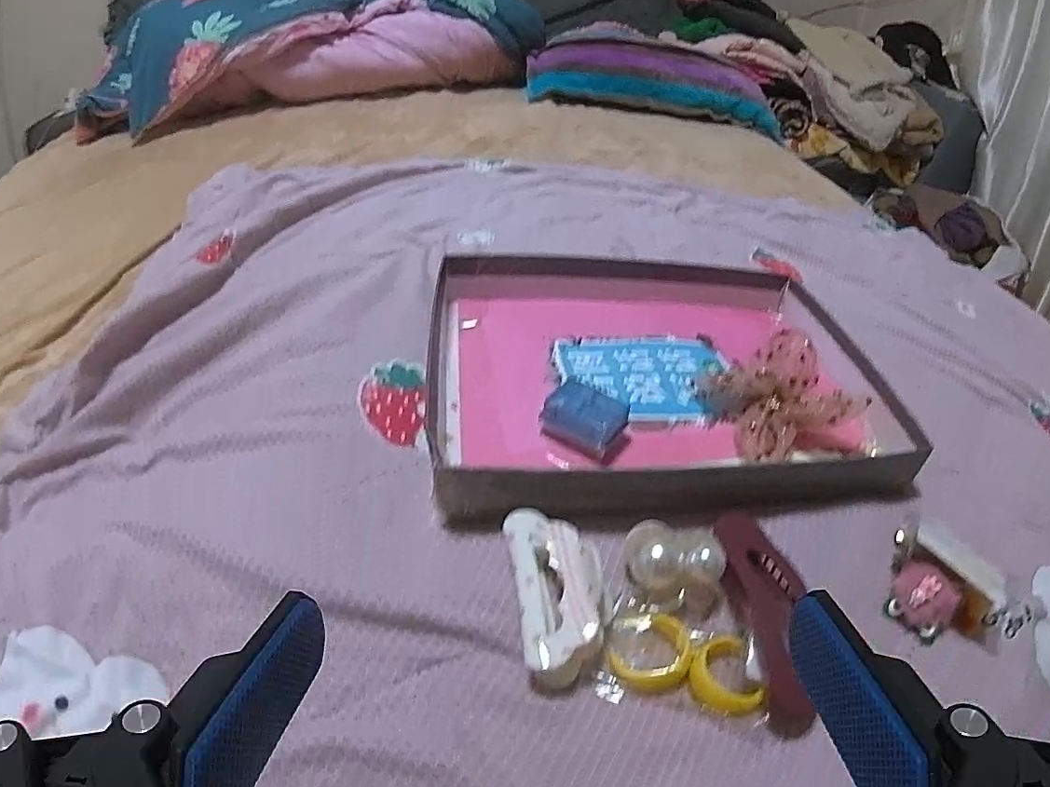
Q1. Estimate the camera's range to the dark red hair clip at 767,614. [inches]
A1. The camera is 8.7 inches from the dark red hair clip at 767,614.

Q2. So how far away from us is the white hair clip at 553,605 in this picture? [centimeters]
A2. 22.6 centimeters.

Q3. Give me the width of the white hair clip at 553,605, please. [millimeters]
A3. Best guess: 35 millimeters.

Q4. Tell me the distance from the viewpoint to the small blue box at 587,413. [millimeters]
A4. It's roughly 314 millimeters from the lens.

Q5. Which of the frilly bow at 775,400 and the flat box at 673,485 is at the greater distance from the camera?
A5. the frilly bow

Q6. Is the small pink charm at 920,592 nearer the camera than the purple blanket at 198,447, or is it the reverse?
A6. The small pink charm.

